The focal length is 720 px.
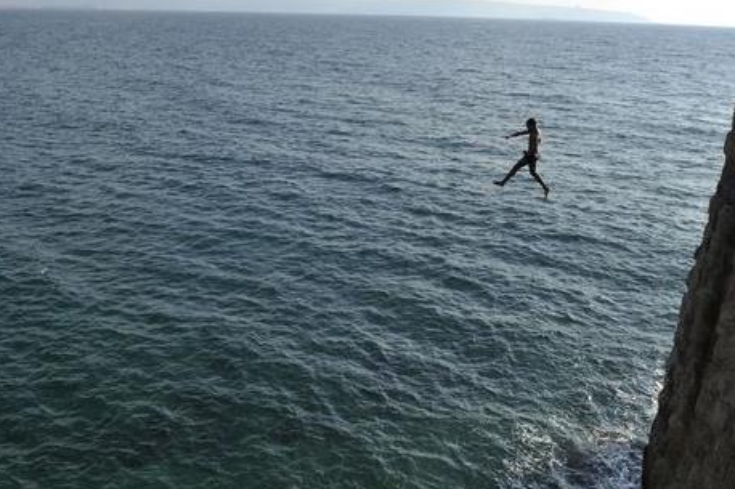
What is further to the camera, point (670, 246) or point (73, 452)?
point (670, 246)

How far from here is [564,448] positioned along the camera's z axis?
1082 inches

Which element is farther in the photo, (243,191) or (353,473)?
(243,191)

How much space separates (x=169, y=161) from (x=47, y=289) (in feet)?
85.6

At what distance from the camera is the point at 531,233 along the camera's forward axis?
154 ft

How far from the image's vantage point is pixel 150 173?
5656 cm

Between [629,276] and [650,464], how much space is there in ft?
60.5

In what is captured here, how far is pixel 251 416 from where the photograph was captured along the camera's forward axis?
91.1ft

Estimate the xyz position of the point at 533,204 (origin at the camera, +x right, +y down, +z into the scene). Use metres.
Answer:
(12.12, -2.94, 52.76)

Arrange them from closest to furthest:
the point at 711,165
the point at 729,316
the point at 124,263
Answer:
the point at 729,316 → the point at 124,263 → the point at 711,165

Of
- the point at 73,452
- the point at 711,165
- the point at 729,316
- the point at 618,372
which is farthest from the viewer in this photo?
the point at 711,165

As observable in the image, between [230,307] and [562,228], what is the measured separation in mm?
23443

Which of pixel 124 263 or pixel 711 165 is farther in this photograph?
pixel 711 165

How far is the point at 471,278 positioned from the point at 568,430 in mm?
12983

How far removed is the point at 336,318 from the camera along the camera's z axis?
35279mm

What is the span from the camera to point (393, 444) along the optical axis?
88.3ft

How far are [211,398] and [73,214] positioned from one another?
2377 centimetres

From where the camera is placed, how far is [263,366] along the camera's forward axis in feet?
102

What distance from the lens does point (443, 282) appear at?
39.3 meters

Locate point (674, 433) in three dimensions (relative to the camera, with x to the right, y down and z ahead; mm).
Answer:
(9632, 5941, 22856)

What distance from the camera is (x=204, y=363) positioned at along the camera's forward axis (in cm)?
3096

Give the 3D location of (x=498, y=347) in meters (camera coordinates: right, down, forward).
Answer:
(6.06, 4.77, 33.51)

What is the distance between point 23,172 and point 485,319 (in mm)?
39468
